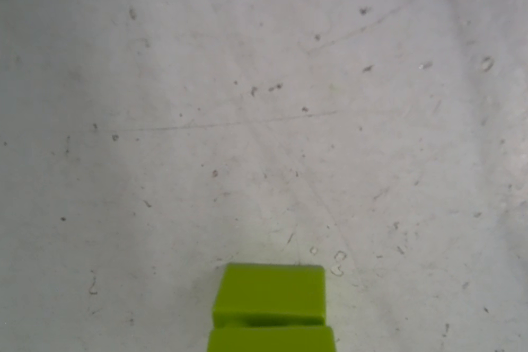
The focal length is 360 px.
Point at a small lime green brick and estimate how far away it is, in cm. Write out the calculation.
Pixel: (266, 293)
Opposite edges: (217, 296), (324, 294)
Span in the image = √((324 - 217)² + (296 - 294)²) = 107 px
Physical span ≈ 2.9 cm
Depth = focal length · physical span / span in the image = 360 · 2.9 / 107 = 9.8 cm
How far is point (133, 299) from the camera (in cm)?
11.6
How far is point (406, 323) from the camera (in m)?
0.11
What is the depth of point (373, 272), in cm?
10.4
